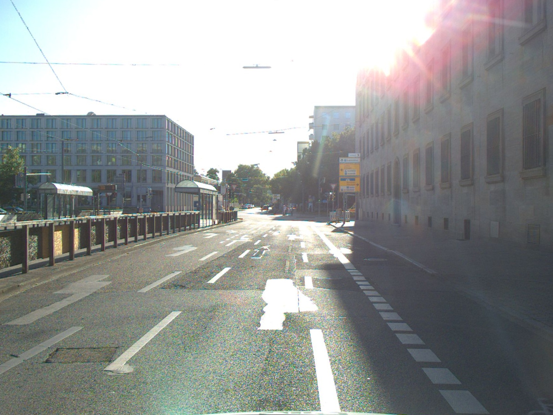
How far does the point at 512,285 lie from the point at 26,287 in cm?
938

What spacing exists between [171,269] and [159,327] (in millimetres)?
6708

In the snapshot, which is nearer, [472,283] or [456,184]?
[472,283]

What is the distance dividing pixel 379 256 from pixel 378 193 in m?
32.3

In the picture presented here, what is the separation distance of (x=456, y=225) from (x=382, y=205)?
22.2 m

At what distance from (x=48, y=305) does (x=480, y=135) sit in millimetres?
18147

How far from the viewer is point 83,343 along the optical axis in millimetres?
6324

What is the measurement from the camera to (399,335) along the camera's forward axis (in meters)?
6.86

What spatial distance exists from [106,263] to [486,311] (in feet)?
33.7

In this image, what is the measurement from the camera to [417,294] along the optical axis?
10204 mm

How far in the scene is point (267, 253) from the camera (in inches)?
739

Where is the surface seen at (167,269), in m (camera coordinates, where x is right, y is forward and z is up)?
(-2.69, 13.76, -1.45)

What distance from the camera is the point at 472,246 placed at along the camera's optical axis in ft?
62.8

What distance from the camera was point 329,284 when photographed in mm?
11383

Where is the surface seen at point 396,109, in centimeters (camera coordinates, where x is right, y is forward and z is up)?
(887, 4115, 687)

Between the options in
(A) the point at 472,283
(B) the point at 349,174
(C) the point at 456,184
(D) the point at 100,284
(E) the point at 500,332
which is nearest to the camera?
(E) the point at 500,332

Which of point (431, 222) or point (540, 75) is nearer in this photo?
point (540, 75)

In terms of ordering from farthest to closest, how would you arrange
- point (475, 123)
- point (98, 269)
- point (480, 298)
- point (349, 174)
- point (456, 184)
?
point (349, 174) → point (456, 184) → point (475, 123) → point (98, 269) → point (480, 298)

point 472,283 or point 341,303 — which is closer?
point 341,303

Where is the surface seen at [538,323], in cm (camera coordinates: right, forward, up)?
(359, 768, -152)

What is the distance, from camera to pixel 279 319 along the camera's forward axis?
7858 millimetres

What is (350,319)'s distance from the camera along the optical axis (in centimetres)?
784

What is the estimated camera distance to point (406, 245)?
2177cm
